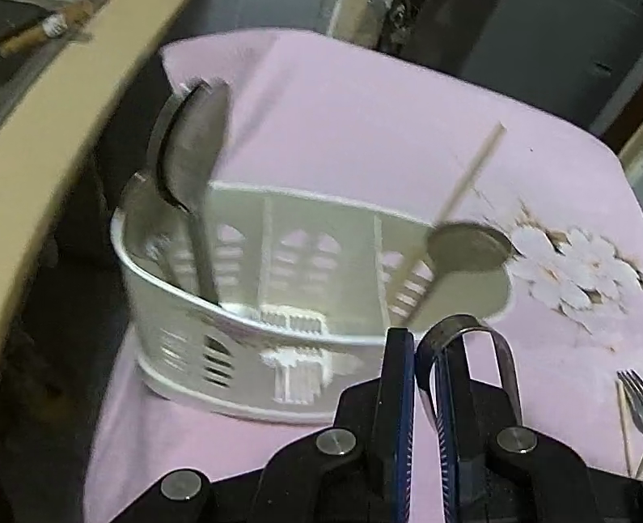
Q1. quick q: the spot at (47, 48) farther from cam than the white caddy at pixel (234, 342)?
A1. yes

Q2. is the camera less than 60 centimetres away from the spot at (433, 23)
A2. no

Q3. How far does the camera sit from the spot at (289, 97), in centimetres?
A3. 44.2 centimetres

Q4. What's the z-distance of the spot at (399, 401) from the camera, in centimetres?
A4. 9.0 centimetres

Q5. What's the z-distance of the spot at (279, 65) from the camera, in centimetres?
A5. 45.1 centimetres

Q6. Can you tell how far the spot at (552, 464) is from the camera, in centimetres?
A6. 6.8 centimetres

